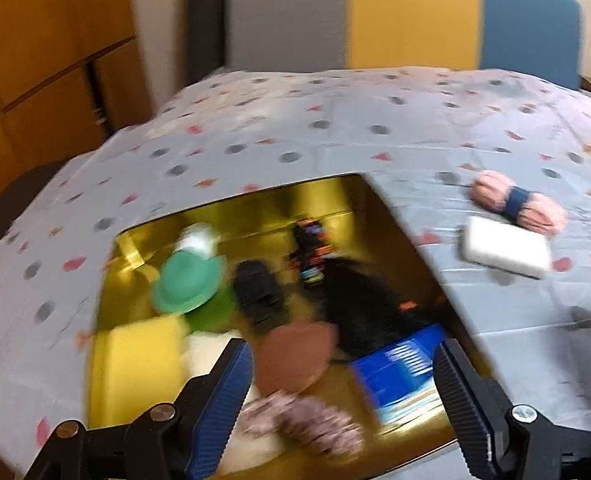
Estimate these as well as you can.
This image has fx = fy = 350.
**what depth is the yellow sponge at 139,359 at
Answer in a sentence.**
From the lens, the yellow sponge at 139,359 is about 248 mm away.

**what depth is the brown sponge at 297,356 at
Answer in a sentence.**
From the lens, the brown sponge at 297,356 is about 234 mm away.

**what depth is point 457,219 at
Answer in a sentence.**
From the lens, point 457,219 is about 373 mm away.

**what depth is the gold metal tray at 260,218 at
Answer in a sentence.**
From the lens, the gold metal tray at 260,218 is about 375 mm away.

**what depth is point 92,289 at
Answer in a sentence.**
From the lens, point 92,289 is about 355 mm away.

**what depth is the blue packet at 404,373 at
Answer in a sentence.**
From the lens, the blue packet at 404,373 is about 216 mm away.

